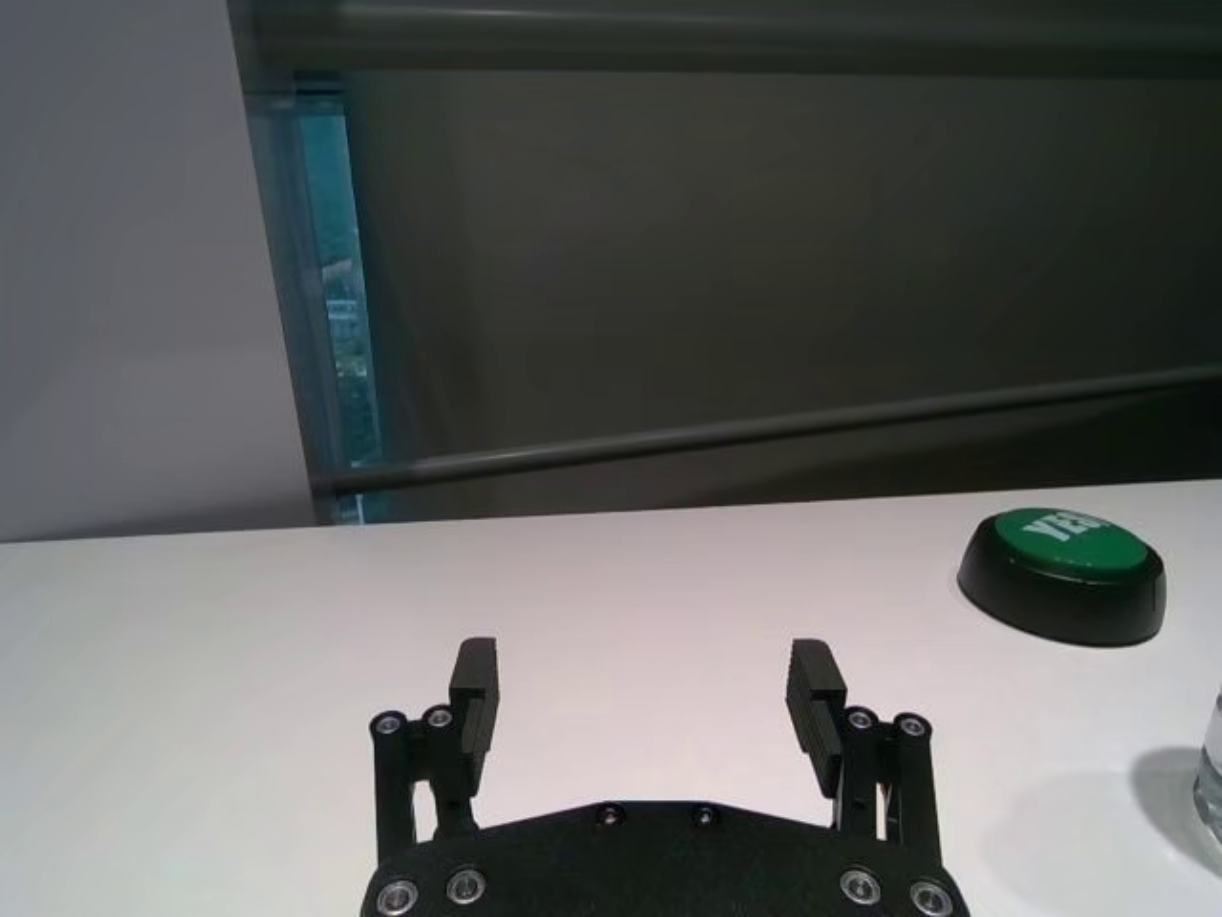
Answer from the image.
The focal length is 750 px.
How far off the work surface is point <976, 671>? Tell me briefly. Relative to the work surface, the height of point <976, 671> is 0.0 cm.
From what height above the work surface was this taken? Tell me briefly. The lens's height over the work surface is 20.0 cm.
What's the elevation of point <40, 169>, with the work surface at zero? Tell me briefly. Measured up from the work surface, point <40, 169> is at 21.5 cm.
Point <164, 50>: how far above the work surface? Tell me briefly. Point <164, 50> is 27.3 cm above the work surface.
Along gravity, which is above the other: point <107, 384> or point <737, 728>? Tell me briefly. Of point <107, 384> and point <737, 728>, point <107, 384> is higher.
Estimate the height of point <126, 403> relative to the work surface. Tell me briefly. Relative to the work surface, the height of point <126, 403> is 8.1 cm.
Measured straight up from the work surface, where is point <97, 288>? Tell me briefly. Measured up from the work surface, point <97, 288> is at 15.0 cm.
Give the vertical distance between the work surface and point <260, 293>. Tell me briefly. Relative to the work surface, the height of point <260, 293> is 14.2 cm.
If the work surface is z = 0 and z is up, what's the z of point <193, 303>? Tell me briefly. Point <193, 303> is 13.9 cm above the work surface.
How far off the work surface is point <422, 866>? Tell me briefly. Measured up from the work surface, point <422, 866> is at 11.6 cm.
